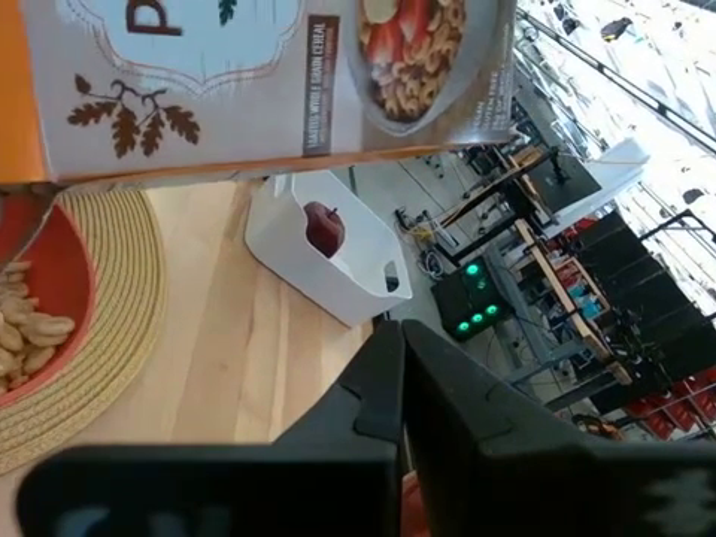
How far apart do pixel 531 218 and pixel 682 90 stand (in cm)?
171.7

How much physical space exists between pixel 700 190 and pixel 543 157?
4.595ft

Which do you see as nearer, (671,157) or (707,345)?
(707,345)

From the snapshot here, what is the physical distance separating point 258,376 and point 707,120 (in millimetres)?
4646

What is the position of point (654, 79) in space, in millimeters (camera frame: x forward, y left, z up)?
(4129, -2518, 1606)

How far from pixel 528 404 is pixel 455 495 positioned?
1.6 centimetres

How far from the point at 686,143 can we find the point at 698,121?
186 mm

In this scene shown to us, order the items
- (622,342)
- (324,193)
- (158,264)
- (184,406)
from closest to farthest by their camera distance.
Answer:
1. (184,406)
2. (158,264)
3. (324,193)
4. (622,342)

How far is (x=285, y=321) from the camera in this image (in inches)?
19.11

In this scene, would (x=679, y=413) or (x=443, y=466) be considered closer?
(x=443, y=466)

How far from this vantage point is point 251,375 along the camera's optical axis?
0.40 meters

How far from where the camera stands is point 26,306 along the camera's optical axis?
8.79 inches

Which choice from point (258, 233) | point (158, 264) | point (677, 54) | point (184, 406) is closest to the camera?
point (184, 406)

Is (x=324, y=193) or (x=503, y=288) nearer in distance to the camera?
(x=324, y=193)

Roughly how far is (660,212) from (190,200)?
4.33 metres

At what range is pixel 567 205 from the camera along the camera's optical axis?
3581 mm

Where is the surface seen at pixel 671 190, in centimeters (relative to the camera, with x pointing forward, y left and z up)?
(399.3, -257.6, 64.3)

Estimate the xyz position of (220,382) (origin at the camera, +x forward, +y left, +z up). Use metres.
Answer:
(0.364, 0.105, -0.086)

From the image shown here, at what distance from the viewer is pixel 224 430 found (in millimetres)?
341

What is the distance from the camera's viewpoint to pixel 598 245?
11.820ft

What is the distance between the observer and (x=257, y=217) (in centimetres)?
51.5

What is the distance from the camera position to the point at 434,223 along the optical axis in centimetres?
402.3

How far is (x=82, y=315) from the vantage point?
8.79 inches
